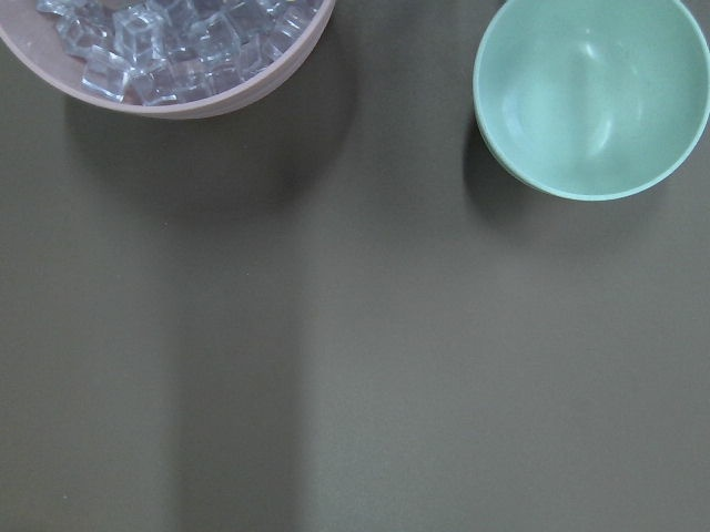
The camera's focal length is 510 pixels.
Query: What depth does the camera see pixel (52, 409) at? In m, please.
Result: 0.353m or so.
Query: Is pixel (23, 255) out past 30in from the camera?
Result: No.
